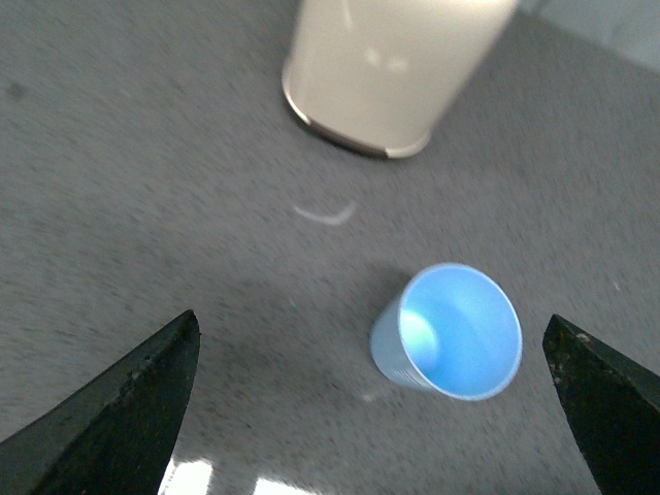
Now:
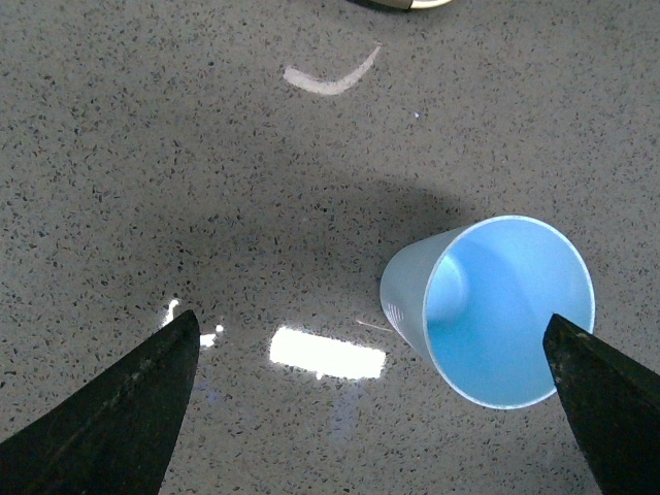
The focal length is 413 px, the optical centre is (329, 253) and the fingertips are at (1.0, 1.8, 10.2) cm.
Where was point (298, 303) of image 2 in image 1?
[308, 351]
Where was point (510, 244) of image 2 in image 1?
[456, 294]
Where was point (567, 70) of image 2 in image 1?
[496, 197]
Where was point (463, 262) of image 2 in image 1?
[430, 320]
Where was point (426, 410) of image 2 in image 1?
[413, 453]
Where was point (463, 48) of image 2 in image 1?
[423, 182]
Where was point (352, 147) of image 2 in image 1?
[349, 241]
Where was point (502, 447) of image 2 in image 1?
out of view
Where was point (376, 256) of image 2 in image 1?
[367, 318]
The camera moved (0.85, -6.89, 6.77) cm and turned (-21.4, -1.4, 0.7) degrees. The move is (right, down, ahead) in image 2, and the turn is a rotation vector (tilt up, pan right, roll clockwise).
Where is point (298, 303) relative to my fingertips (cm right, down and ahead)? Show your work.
Match in image 1: (308, 351)
Lens distortion: small
Corrected for the turn = (308, 351) rotated by (21.4, 1.4, -0.7) degrees = (319, 195)
Parallax in y = 195 - 303 = -108 px
Pixels from centre = 195 - 253 = -58 px
Depth = (focal length * move down - pixels from centre * move ahead) / parallax = (413 * (-6.89) - (-58) * 6.77) / (-108) = (-2845.57 - (-392.66)) / (-108) = -2452.91 / (-108) = 22.7 cm
Right of the camera = (x - centre x) * depth / focal length = (298 - 329) * 22.7 / 413 = -1.7 cm
Down from the camera = (y - centre y) * depth / focal length = (303 - 253) * 22.7 / 413 = 2.7 cm
From the fingertips = (right, down, depth) - fingertips = (-1.7, 2.7, 22.7) - (1.0, 1.8, 10.2) = (-2.7, 0.9, 12.5) cm
Between the fingers? no
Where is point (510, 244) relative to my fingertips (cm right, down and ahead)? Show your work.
Match in image 1: (456, 294)
Lens distortion: small
Corrected for the turn = (456, 294) rotated by (21.4, 1.4, -0.7) degrees = (471, 135)
Parallax in y = 135 - 244 = -109 px
Pixels from centre = 135 - 253 = -118 px
Depth = (focal length * move down - pixels from centre * move ahead) / parallax = (413 * (-6.89) - (-118) * 6.77) / (-109) = (-2845.57 - (-798.86)) / (-109) = -2046.71 / (-109) = 18.8 cm
Right of the camera = (x - centre x) * depth / focal length = (510 - 329) * 18.8 / 413 = 8.2 cm
Down from the camera = (y - centre y) * depth / focal length = (244 - 253) * 18.8 / 413 = -0.4 cm
From the fingertips = (right, down, depth) - fingertips = (8.2, -0.4, 18.8) - (1.0, 1.8, 10.2) = (7.2, -2.2, 8.6) cm
Between the fingers? no
